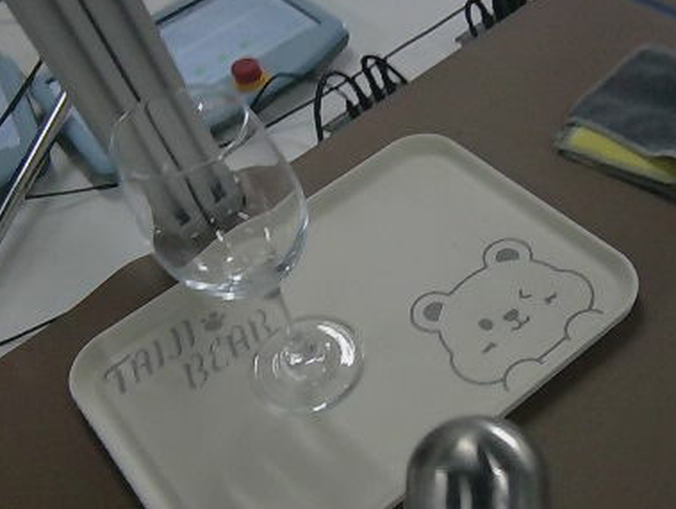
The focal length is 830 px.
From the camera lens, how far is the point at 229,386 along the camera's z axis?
51.0 centimetres

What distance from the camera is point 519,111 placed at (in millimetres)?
613

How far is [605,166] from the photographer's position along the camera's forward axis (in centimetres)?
55.1

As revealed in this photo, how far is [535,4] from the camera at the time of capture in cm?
69.7

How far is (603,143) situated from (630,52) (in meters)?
0.114

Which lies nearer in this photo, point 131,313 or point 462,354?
point 462,354

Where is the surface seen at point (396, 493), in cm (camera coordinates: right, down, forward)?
(3.1, 12.5, 43.0)

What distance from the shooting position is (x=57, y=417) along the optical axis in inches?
20.82

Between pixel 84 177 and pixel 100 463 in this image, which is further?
pixel 84 177

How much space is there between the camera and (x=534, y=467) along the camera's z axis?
4.58 inches

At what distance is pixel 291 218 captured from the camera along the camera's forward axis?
39.5 cm

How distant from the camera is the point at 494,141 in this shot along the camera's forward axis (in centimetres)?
59.7

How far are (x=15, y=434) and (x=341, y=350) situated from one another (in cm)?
20.8

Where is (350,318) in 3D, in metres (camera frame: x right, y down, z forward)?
(0.008, 0.040, 0.522)

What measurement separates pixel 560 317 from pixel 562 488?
10.9cm

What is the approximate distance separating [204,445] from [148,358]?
8.2cm

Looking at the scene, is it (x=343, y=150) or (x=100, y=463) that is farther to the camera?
(x=343, y=150)

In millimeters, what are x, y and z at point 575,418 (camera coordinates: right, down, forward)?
(129, 89, 439)

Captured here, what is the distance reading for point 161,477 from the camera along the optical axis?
0.480 meters

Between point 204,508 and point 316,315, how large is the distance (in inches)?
5.37

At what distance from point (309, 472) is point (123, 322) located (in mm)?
177

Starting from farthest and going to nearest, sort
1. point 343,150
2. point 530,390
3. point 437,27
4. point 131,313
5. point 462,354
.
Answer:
point 437,27, point 343,150, point 131,313, point 462,354, point 530,390

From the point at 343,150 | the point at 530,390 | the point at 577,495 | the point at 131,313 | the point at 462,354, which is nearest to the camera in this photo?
the point at 577,495
